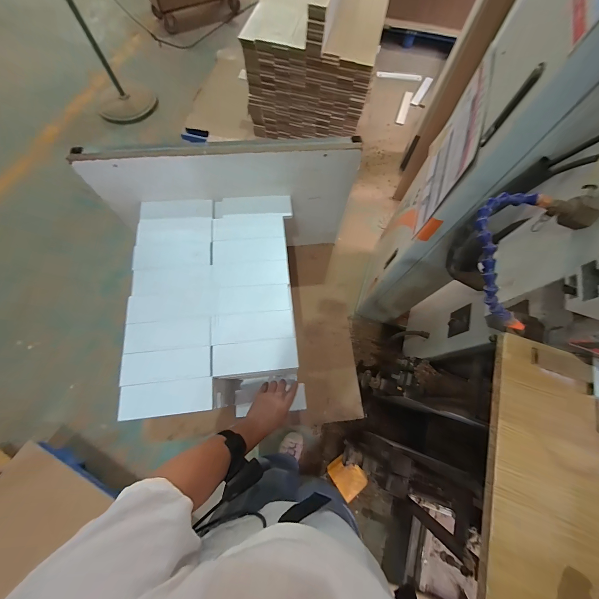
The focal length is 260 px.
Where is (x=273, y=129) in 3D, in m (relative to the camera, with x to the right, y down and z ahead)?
(-0.154, -1.026, 1.560)

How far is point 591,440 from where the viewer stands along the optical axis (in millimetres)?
373

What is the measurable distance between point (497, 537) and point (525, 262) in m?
0.38

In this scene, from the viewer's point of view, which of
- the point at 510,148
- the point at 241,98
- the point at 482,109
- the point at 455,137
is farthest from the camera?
the point at 241,98

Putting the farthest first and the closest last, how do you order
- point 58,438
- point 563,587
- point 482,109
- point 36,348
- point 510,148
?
point 36,348
point 58,438
point 482,109
point 510,148
point 563,587

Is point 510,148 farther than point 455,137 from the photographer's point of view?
No

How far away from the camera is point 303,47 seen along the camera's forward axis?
114.1cm

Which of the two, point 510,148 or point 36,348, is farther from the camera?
point 36,348

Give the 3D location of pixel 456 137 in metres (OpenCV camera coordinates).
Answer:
(0.420, -0.434, 0.692)

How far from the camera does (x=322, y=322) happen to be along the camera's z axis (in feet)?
2.53

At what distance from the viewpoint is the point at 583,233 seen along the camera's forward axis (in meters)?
0.31

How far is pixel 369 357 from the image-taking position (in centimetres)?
127.2

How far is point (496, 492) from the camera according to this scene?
0.34 meters

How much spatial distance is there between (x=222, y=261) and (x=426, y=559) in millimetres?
1151

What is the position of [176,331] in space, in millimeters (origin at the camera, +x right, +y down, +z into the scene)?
(-253, 67, 531)

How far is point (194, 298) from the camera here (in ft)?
1.82

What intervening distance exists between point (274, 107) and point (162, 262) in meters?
1.32

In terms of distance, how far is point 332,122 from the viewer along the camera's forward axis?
4.668 feet

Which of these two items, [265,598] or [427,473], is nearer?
[265,598]

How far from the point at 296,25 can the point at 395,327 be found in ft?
4.76

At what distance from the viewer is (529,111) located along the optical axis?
1.331 ft

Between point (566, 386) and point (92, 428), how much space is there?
1.62m

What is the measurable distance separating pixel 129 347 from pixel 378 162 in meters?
1.89
